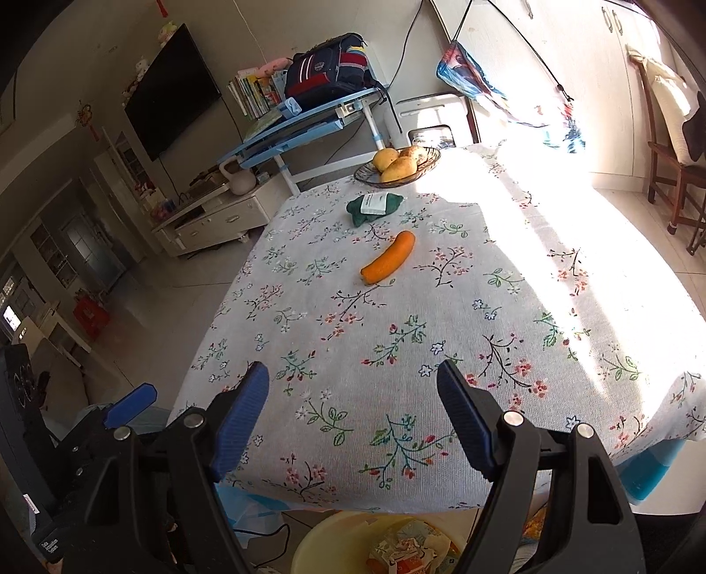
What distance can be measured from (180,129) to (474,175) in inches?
87.68

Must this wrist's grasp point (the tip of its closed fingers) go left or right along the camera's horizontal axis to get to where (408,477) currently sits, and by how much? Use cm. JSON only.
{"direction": "right", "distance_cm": 2.8}

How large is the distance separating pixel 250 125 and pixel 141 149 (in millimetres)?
1560

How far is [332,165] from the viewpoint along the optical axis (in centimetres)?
127.0

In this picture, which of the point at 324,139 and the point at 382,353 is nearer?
the point at 382,353

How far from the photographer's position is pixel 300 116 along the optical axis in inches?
31.64

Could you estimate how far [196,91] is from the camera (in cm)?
120.7

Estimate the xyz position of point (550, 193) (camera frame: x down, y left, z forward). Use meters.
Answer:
(-0.120, -0.229, 0.236)

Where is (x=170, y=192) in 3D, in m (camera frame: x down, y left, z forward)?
(-1.060, 1.864, 2.153)

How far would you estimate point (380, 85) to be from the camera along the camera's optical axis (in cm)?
83.4

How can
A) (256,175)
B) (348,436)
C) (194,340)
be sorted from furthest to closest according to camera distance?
(256,175) > (194,340) > (348,436)

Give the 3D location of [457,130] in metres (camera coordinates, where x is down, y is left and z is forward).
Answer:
(-0.695, -0.439, 0.925)

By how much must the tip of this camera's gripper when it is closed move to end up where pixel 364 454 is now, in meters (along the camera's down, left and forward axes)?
(0.054, -0.005, 0.008)

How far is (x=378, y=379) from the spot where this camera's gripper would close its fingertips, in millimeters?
50

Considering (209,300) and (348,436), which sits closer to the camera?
(348,436)

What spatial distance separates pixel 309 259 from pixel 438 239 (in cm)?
15.3

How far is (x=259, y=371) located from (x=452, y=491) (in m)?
0.11

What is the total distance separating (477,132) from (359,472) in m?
1.20

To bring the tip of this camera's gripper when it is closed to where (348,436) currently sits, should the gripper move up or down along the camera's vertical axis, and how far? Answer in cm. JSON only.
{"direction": "down", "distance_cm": 4.8}

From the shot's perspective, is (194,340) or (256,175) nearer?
(194,340)

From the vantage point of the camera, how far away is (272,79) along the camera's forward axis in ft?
3.52

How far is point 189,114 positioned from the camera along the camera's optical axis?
1.37 metres

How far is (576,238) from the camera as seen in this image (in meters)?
0.18

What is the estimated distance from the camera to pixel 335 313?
0.24 meters

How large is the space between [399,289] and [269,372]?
0.13m

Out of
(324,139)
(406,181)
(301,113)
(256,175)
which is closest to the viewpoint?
(406,181)

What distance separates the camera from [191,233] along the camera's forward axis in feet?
6.12
